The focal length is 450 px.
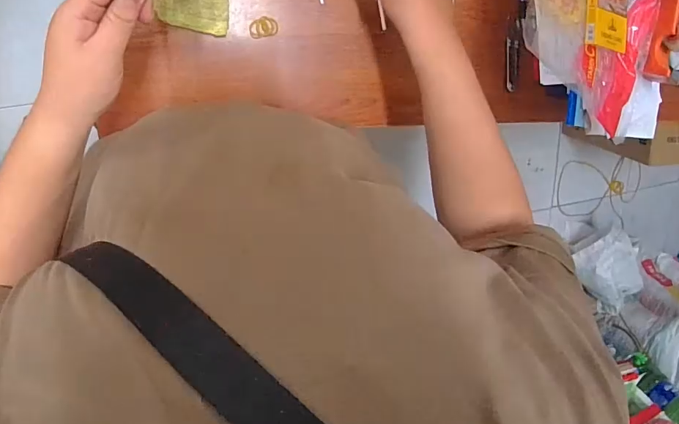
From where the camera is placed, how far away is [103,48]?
236 mm

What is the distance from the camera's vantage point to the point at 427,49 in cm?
39.7

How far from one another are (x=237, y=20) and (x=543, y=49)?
356mm

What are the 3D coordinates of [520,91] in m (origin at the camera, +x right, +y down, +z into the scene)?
(0.258, -0.154, 0.573)

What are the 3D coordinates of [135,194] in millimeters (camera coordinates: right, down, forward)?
(-113, -9, 232)

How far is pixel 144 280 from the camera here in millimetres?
176

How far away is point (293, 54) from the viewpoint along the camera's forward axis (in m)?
0.477

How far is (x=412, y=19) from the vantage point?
1.302ft

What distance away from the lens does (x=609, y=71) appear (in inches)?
19.04

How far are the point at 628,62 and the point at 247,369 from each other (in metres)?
0.587

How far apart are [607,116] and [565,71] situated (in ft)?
0.283

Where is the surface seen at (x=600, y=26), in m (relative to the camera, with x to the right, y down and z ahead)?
(0.332, -0.204, 0.448)

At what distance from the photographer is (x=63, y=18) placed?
0.220 m

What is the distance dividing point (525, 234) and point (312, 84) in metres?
0.285

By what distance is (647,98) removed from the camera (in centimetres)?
53.3

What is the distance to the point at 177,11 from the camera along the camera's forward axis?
1.371 feet
